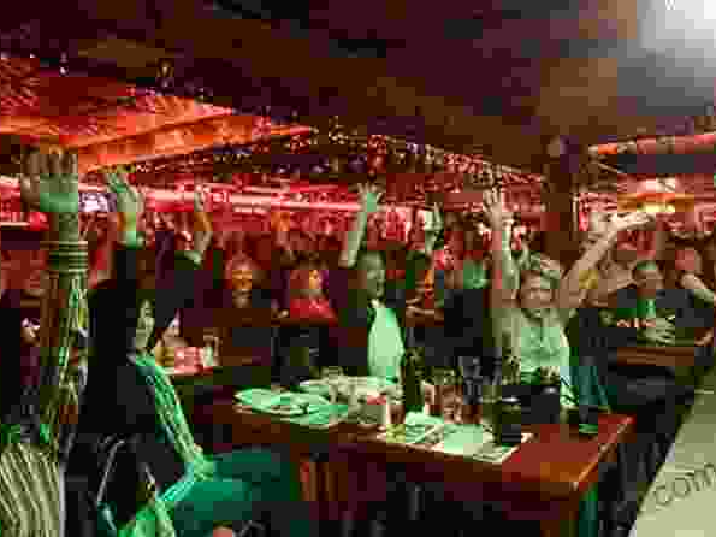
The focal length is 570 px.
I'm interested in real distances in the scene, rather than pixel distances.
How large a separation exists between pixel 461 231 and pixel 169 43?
16.0 ft

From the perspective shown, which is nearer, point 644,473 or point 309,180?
point 644,473

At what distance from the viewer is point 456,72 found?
3333mm

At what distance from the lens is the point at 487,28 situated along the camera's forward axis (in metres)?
2.70

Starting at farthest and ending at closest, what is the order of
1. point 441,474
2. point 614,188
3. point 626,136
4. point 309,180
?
point 614,188, point 309,180, point 626,136, point 441,474

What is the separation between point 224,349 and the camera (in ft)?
14.5

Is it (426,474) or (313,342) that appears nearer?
(426,474)

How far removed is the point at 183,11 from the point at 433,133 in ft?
6.23

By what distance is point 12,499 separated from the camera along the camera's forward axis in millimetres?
1150

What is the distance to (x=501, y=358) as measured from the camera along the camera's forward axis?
2.50 m

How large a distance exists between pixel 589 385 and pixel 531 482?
4.53 feet

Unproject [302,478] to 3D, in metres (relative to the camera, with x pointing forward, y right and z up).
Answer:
(3.05, -0.30, -1.12)

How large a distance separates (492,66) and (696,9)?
1184 mm

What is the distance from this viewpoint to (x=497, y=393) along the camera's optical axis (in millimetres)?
2266

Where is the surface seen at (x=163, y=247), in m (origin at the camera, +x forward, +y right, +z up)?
(5.18, -1.78, 0.19)

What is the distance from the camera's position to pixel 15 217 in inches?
371

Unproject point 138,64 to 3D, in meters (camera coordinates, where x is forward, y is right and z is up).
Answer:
(2.13, -0.83, 0.77)

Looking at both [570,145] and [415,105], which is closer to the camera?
[415,105]

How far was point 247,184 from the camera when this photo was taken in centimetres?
1071

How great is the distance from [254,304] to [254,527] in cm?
393

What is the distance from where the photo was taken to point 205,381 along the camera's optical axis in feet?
11.9

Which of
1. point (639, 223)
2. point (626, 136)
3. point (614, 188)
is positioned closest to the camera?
point (639, 223)

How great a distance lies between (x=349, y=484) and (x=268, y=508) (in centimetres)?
43
